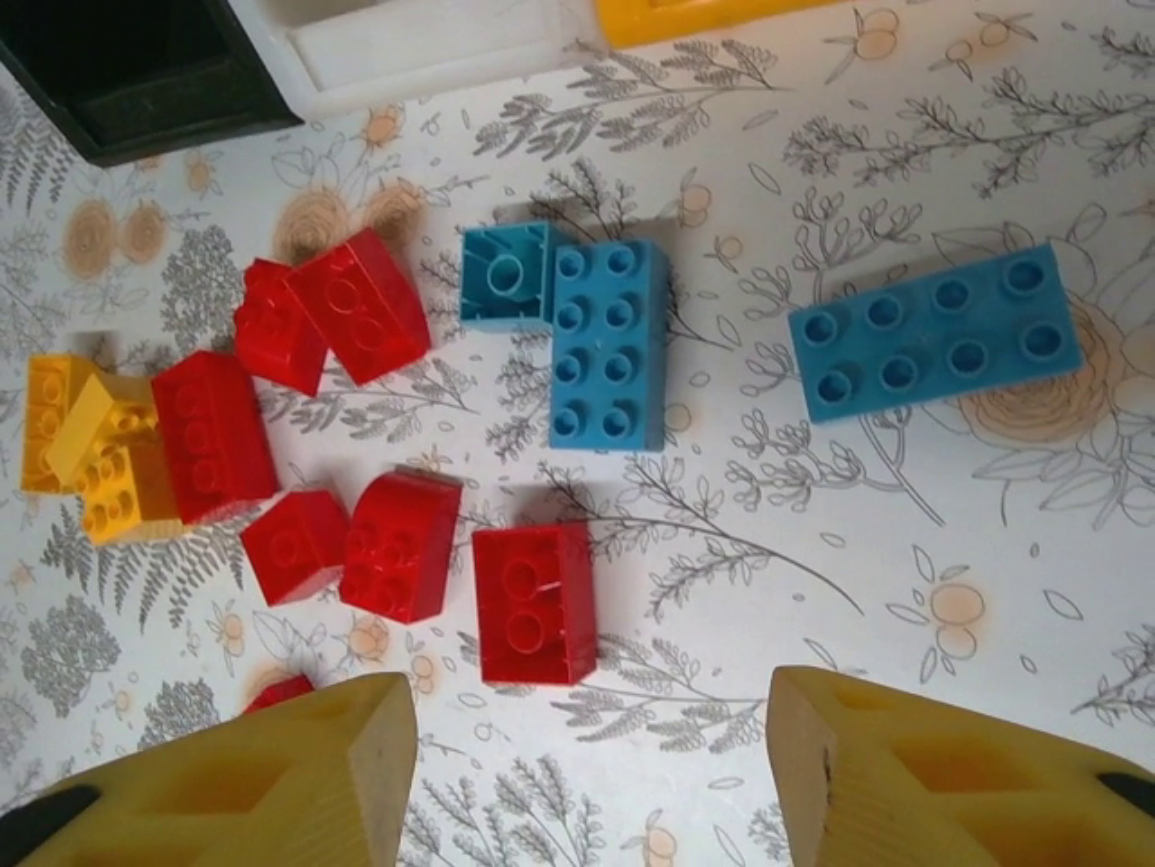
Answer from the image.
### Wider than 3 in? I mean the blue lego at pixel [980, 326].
No

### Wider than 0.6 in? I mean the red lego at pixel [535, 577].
Yes

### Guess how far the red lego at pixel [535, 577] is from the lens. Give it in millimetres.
Looks like 217 mm.

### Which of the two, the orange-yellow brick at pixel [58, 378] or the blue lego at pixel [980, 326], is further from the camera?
The orange-yellow brick is further away.

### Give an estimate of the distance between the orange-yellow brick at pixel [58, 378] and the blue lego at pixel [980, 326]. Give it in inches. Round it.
Roughly 14 in.

